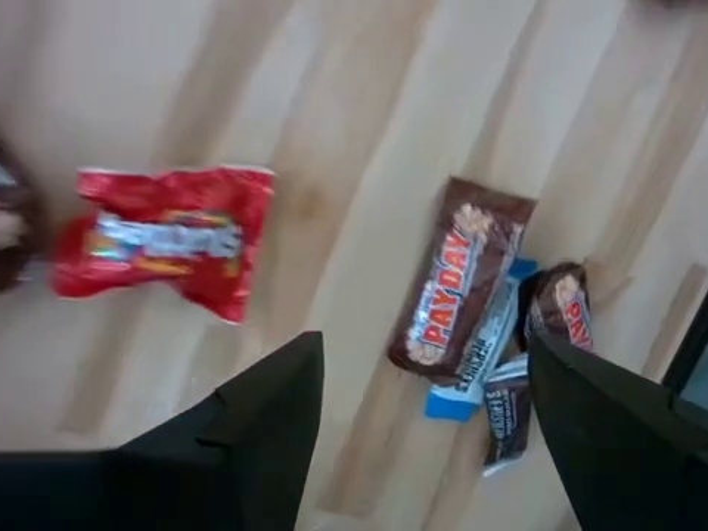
Q: Along the viewing direction, how far away is the spot at (58, 70), in centimeters?
A: That's 19.3 cm.
Q: Which is closer to the camera if you compare the spot at (207, 254) and the spot at (401, 440)?
A: The spot at (207, 254) is the nearer one.
Q: Is it the spot at (217, 303) or the spot at (160, 469) that's farther from the camera?
A: the spot at (217, 303)
Q: The spot at (58, 70) and the spot at (44, 208): distance, in centimeters?
A: They're about 5.5 cm apart.
Q: How far back from the lens is the spot at (44, 208), in centimeters?
A: Its depth is about 18.9 cm.
Q: Depth reading at the spot at (24, 27), in centimeters?
A: Depth: 18.8 cm.
Q: Measure how far the spot at (160, 469) and the spot at (401, 440) are from each other. Use centimeters.
A: About 24.0 cm apart.
